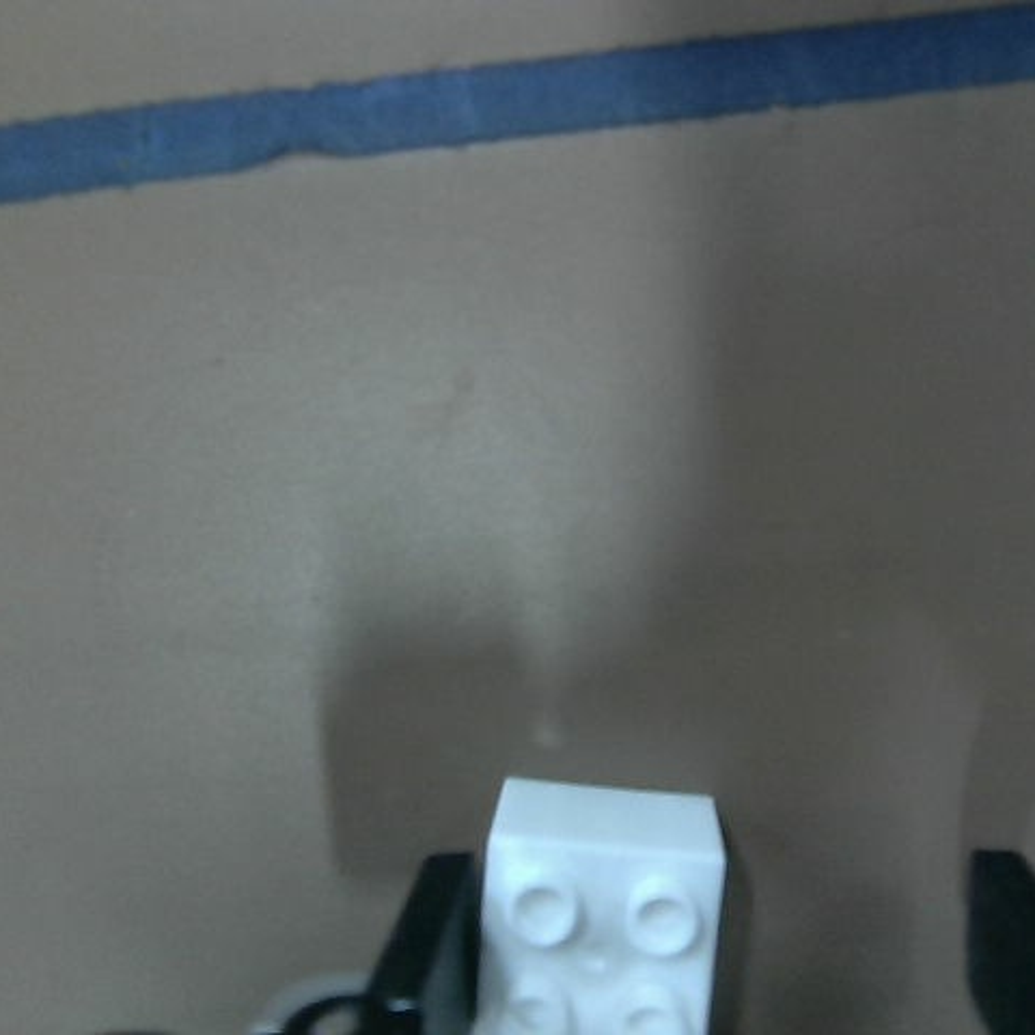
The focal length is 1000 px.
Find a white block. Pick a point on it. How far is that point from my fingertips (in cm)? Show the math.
Where the fingertips would meet: pixel (730, 880), depth ≈ 16.0 cm
White block: pixel (600, 878), depth ≈ 13.6 cm
Forward = object depth - fingertip depth = 13.6 - 16.0 = -2.4 cm
Right of the fingertips ≈ -2.0 cm
Down from the fingertips ≈ -0.9 cm
Straight-line distance = √(forward² + right² + down²) = √((-2.4)² + (-2.0)² + (-0.9)²) = 3.3 cm
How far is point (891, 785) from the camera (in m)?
0.157
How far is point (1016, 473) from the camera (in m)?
0.149
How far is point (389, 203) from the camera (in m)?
0.140
